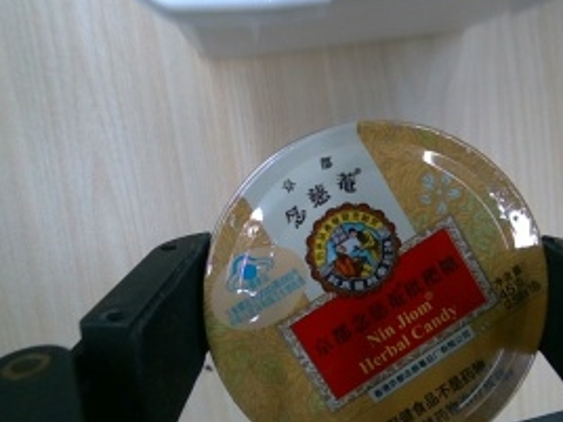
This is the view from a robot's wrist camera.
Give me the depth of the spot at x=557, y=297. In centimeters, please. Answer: It's roughly 8.3 cm from the lens.
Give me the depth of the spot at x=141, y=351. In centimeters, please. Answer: It's roughly 6.7 cm from the lens.
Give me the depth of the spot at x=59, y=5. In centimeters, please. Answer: It's roughly 22.4 cm from the lens.
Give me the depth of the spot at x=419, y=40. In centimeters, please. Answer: It's roughly 24.3 cm from the lens.
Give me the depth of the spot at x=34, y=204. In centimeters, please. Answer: It's roughly 23.7 cm from the lens.
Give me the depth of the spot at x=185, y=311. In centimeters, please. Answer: It's roughly 8.2 cm from the lens.
